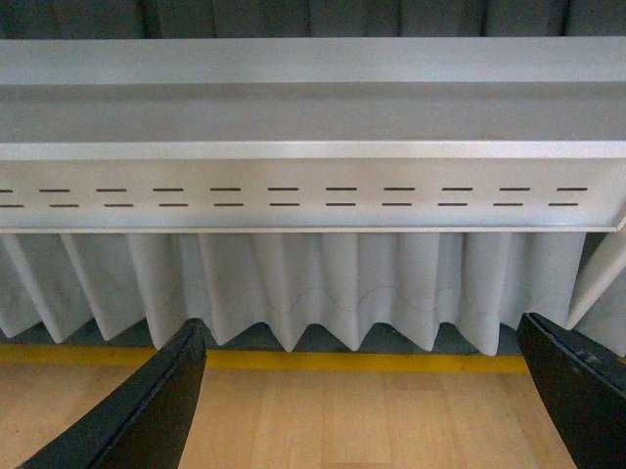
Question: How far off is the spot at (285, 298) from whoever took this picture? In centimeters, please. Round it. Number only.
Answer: 79

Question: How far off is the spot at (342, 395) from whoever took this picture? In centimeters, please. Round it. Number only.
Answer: 74

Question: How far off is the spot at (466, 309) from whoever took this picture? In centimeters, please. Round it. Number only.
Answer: 77

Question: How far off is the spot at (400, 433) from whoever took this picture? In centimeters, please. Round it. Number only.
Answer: 69

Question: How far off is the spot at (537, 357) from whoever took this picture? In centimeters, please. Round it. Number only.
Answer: 9

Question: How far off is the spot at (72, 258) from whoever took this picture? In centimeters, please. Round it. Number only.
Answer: 80

